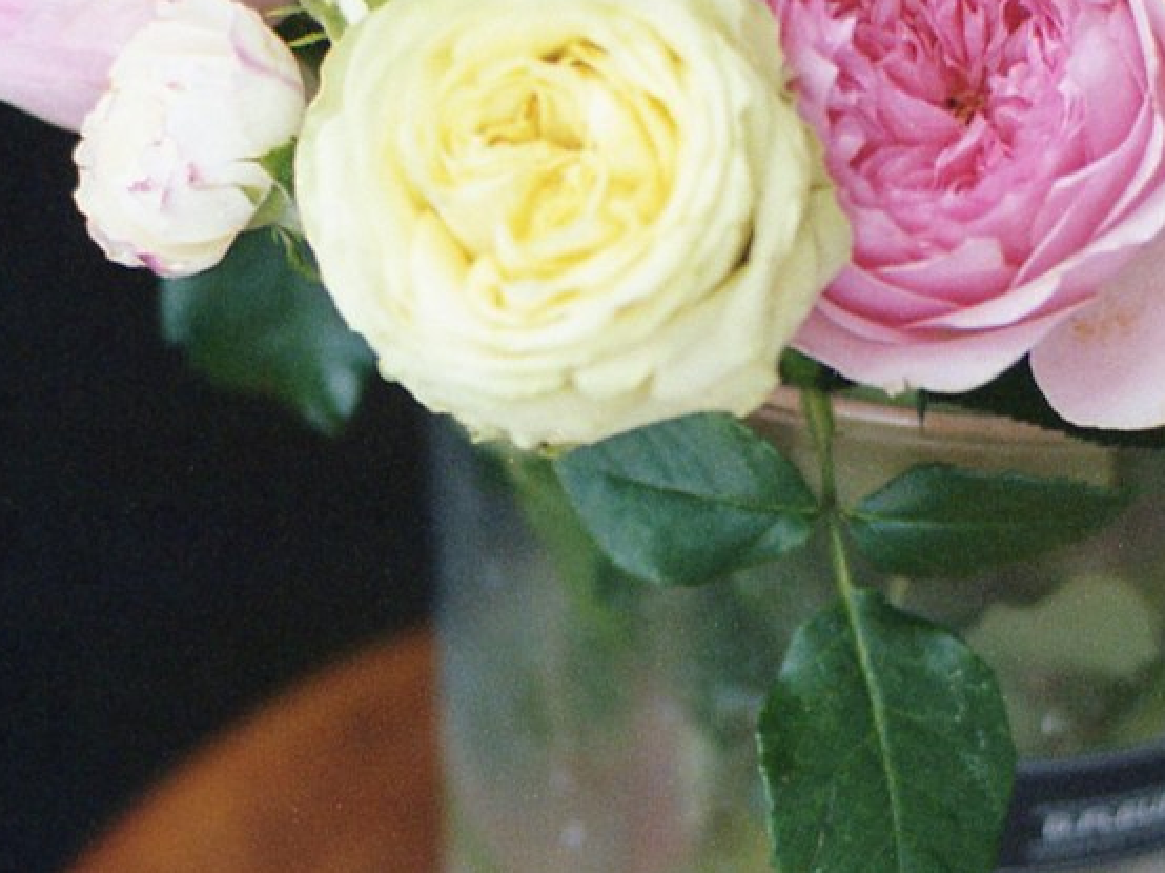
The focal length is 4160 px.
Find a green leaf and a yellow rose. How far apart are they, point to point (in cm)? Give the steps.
Green leaf: pixel (886, 783), depth: about 60.5 cm
Yellow rose: pixel (570, 184), depth: about 53.1 cm
Gap in the image plane: about 9.6 cm
Depth gap = 60.5 - 53.1 = 7.4 cm
Straight-line distance = sqrt(gap in the image plane^2 + depth gap^2) = sqrt(9.6^2 + 7.4^2) = 12.1 cm
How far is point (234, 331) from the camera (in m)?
0.71
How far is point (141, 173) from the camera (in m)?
0.56
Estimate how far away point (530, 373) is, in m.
0.53
